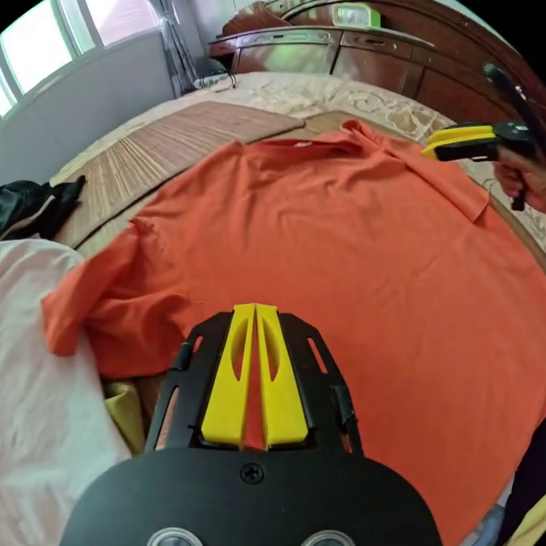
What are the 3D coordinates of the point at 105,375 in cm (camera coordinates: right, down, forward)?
(-18.2, 10.4, 16.0)

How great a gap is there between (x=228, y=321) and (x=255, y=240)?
0.179m

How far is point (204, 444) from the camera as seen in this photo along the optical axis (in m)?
0.049

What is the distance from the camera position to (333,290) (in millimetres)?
227

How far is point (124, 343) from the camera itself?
0.171m

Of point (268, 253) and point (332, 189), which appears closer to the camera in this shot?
point (268, 253)

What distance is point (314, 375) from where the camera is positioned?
7.6 cm

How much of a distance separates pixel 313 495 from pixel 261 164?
1.369 ft

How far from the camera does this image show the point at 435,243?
259 millimetres

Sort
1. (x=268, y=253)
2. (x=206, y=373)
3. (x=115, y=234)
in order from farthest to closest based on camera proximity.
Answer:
(x=115, y=234), (x=268, y=253), (x=206, y=373)

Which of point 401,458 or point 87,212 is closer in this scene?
point 401,458

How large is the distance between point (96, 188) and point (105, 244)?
29.3 centimetres

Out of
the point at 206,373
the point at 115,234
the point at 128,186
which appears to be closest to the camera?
the point at 206,373

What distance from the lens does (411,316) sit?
0.668 feet

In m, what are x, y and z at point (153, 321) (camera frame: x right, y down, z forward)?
(-0.116, 0.044, 0.179)

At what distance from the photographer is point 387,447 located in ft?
0.439

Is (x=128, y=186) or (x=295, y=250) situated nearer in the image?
(x=295, y=250)

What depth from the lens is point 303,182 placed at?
0.332 metres

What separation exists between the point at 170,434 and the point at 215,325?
56 millimetres

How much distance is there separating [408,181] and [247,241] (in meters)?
0.332

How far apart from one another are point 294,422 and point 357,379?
0.147 meters

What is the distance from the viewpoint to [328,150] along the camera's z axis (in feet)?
1.226

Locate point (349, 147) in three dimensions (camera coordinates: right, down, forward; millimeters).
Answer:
(153, -254, 370)
